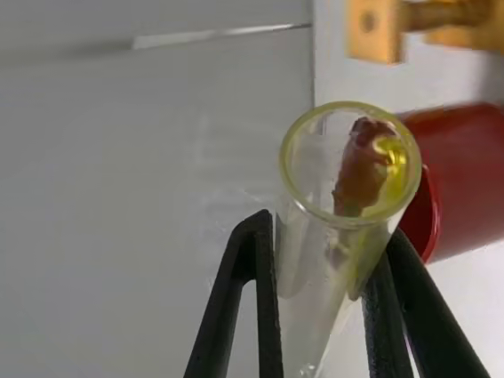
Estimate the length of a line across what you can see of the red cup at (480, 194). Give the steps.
Actual size ≈ 7.0 cm
Endpoints: (469, 105), (487, 243)
Apparent size = sqrt((487 - 469)^2 + (243 - 105)^2) = 139 px
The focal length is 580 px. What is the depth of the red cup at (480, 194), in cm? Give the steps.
Depth = focal length * actual size / apparent size = 580 * 7.0 / 139 = 29.2 cm
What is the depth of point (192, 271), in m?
0.522
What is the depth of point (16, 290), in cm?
45.6
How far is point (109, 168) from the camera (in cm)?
44.9
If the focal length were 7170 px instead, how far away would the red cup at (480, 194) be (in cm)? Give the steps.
Depth = focal length * actual size / apparent size = 7170 * 7.0 / 139 = 361.1 cm
